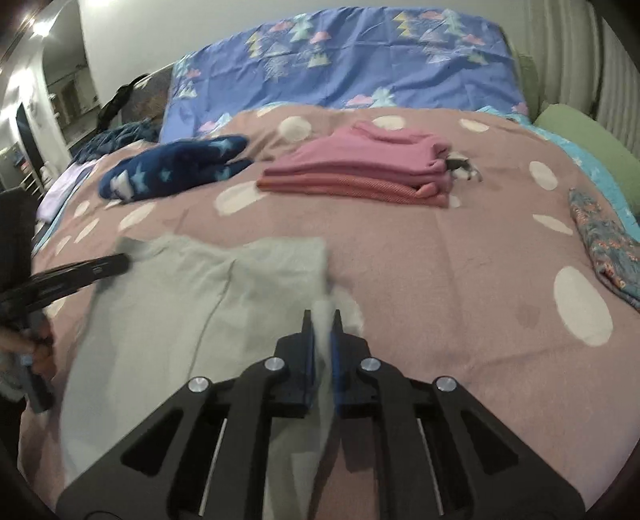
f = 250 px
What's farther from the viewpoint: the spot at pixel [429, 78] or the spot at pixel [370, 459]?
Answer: spot at pixel [429, 78]
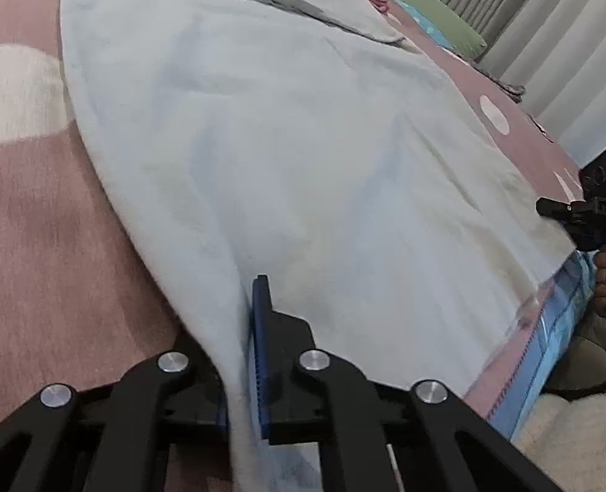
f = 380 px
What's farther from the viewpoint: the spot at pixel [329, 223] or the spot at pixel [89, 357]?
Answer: spot at pixel [329, 223]
